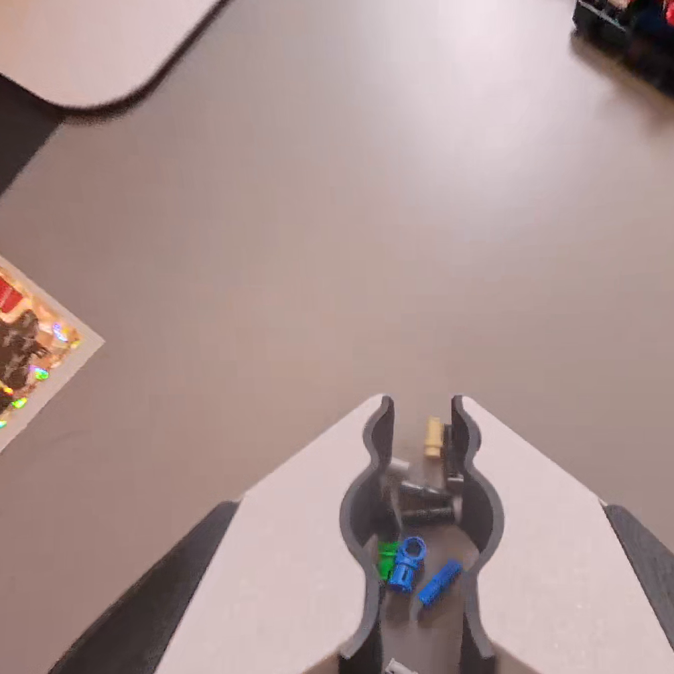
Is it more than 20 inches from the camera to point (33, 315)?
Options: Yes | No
No

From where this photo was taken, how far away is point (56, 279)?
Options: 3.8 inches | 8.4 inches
8.4 inches

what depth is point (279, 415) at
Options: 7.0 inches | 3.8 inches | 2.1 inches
7.0 inches

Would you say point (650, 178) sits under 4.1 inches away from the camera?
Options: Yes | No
No

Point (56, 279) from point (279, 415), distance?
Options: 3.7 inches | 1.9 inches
3.7 inches

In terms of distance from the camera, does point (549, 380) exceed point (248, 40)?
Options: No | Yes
No

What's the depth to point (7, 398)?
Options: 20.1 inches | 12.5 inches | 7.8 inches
7.8 inches

